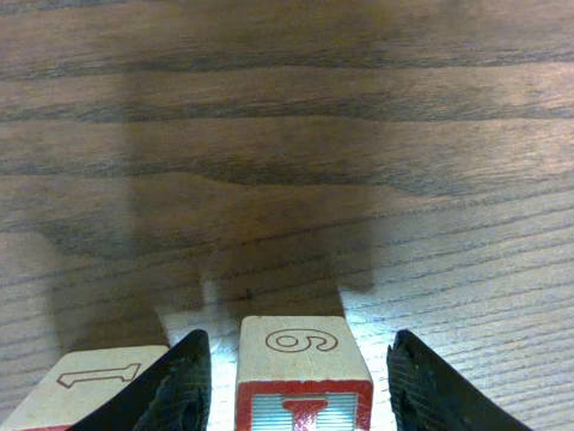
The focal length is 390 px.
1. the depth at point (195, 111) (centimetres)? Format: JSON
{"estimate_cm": 9.7}
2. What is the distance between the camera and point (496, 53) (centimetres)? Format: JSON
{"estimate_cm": 9.9}
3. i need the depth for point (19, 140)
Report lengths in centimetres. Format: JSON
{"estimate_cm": 9.6}
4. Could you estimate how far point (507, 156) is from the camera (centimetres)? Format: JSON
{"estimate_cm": 10.4}
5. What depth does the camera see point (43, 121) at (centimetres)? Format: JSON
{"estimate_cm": 9.5}
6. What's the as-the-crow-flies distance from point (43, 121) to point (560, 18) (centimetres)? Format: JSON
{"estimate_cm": 13.3}
